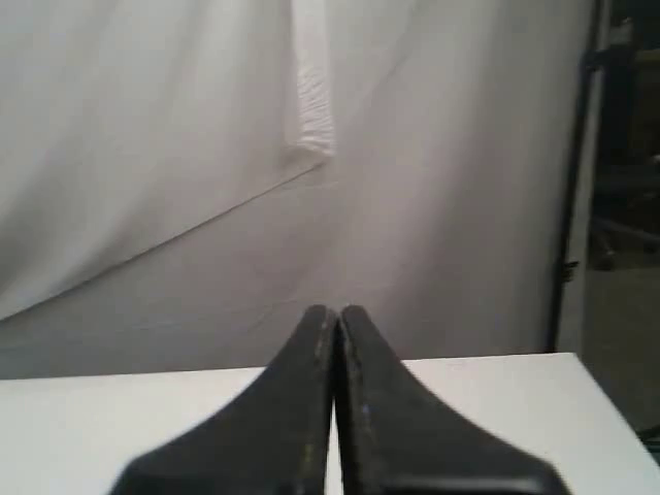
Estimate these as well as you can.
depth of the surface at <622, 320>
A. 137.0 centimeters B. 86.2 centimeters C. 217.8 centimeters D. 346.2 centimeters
C
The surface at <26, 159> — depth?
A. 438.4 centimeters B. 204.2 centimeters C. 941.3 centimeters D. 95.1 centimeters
D
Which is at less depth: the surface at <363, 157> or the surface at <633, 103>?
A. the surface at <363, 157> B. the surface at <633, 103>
A
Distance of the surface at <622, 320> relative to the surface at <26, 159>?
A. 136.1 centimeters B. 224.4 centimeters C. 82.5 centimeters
B
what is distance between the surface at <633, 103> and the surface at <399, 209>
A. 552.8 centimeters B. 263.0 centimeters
B
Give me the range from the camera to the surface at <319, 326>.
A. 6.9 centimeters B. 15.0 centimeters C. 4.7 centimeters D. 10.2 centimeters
D
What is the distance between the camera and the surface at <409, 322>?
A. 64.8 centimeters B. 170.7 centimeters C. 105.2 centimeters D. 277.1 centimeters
C
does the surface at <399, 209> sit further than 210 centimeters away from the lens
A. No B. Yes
A
